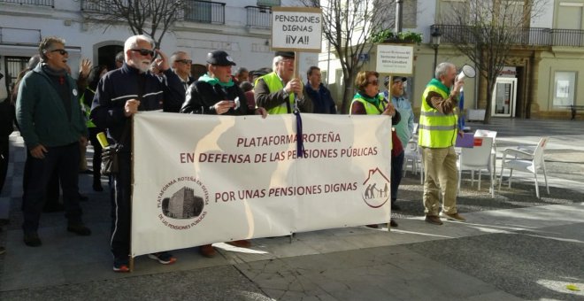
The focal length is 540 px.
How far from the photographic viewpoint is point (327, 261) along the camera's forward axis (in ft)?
16.1

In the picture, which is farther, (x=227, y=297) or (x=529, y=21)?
(x=529, y=21)

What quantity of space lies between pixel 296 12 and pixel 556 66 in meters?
34.6

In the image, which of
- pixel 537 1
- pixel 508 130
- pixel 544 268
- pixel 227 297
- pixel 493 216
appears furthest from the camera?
pixel 537 1

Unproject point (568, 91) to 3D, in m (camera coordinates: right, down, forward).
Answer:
(18.35, -3.91, 35.69)

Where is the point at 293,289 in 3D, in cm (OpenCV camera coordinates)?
(1, 109, 423)

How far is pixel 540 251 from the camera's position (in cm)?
545

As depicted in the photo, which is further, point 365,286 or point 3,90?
point 3,90

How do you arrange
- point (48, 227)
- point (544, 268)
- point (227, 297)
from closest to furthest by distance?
point (227, 297)
point (544, 268)
point (48, 227)

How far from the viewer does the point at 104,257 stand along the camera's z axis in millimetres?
4840

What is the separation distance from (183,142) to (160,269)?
1102 millimetres

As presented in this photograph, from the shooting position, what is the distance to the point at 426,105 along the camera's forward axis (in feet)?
21.1

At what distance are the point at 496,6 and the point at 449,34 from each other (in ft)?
20.2

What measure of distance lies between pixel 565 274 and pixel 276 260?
258 cm

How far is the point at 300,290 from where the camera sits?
4199mm

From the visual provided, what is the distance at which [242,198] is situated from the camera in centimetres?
497

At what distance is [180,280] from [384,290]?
1.64m

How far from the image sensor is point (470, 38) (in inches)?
1143

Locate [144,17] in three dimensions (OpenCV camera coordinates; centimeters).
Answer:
(-512, -462, 1867)

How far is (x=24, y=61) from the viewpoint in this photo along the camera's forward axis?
21672mm

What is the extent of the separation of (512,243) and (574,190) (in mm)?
4092

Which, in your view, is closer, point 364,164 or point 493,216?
point 364,164

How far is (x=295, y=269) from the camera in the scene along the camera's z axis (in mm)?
4676
